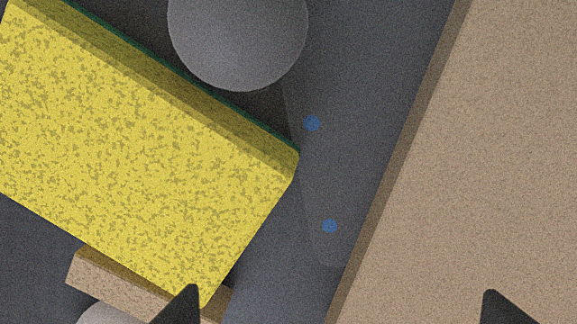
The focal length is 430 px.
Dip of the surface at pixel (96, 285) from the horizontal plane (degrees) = 0 degrees
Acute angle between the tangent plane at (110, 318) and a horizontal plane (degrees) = 70 degrees
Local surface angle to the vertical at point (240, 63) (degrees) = 55 degrees
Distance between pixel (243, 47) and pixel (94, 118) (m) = 0.06 meters
